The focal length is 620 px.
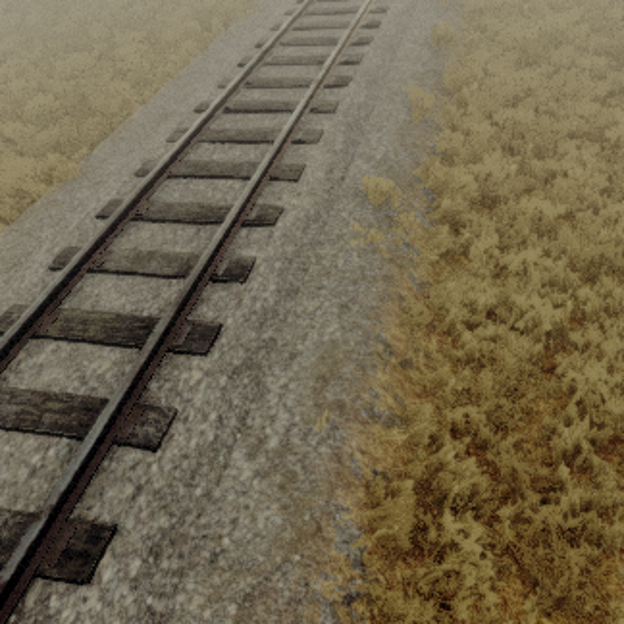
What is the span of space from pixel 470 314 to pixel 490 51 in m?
8.28

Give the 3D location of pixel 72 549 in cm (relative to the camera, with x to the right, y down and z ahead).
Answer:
(-171, 168, 476)

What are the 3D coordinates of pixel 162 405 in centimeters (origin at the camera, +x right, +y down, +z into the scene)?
(-130, 79, 565)

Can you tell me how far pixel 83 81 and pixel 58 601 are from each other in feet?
39.1

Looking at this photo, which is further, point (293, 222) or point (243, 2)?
point (243, 2)

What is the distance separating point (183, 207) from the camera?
8100 mm

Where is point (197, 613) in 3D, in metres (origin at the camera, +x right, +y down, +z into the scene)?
(-0.77, 2.03, 4.52)

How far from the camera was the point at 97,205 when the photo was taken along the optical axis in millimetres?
8554

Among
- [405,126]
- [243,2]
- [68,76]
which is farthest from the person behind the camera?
[243,2]

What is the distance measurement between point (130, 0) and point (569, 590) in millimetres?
19755

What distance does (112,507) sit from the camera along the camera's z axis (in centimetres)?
503

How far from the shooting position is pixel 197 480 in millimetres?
5183

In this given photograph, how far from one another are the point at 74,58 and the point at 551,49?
10.8 m

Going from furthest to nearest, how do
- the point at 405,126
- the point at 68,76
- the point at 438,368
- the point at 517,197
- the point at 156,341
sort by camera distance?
the point at 68,76, the point at 405,126, the point at 517,197, the point at 438,368, the point at 156,341

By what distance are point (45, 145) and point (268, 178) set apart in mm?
4899

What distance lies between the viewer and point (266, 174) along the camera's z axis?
8414 mm

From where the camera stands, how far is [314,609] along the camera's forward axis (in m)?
4.51

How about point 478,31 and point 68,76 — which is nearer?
point 478,31

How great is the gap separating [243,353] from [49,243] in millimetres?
3636

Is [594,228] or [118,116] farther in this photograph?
[118,116]

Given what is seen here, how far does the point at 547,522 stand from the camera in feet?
15.9

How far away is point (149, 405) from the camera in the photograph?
567 centimetres

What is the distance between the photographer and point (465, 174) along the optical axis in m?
8.63
